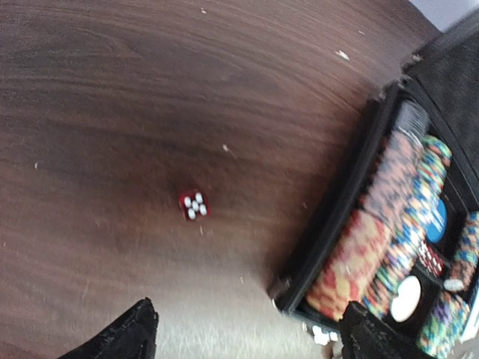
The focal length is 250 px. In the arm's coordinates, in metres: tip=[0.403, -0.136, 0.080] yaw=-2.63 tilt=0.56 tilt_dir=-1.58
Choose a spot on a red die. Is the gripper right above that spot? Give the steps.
Red die: pixel (193, 202)
Going straight down, the gripper lands at: (216, 271)
Offset right in the picture ≈ -0.015 m
Offset up in the picture ≈ 0.047 m
Picture right, in the arm's axes = (cos(yaw), sin(yaw)) = (cos(-2.63), sin(-2.63)) = (-0.872, -0.490)
Picture up, in the arm's axes = (-sin(yaw), cos(yaw)) = (0.490, -0.872)
Move = offset right × picture right + offset up × picture up = -0.015 × (-0.872, -0.490) + 0.047 × (0.490, -0.872) = (0.036, -0.034) m
Goal = tip + move = (0.403, -0.136) + (0.036, -0.034) = (0.439, -0.170) m
Length of the move = √(0.036² + (-0.034)²) = 0.050 m
Lined up (within 0.02 m)? 0.050 ≥ 0.02, so no
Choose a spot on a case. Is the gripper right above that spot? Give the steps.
Case: pixel (439, 78)
Going straight down, the gripper lands at: (216, 271)
Offset right in the picture ≈ 0.178 m
Offset up in the picture ≈ 0.151 m
Picture right, in the arm's axes = (cos(yaw), sin(yaw)) = (cos(-2.63), sin(-2.63)) = (-0.872, -0.490)
Picture up, in the arm's axes = (-sin(yaw), cos(yaw)) = (0.490, -0.872)
Move = offset right × picture right + offset up × picture up = 0.178 × (-0.872, -0.490) + 0.151 × (0.490, -0.872) = (-0.081, -0.219) m
Goal = tip + move = (0.403, -0.136) + (-0.081, -0.219) = (0.322, -0.355) m
Length of the move = √((-0.081)² + (-0.219)²) = 0.233 m
Lined up (within 0.02 m)? 0.233 ≥ 0.02, so no
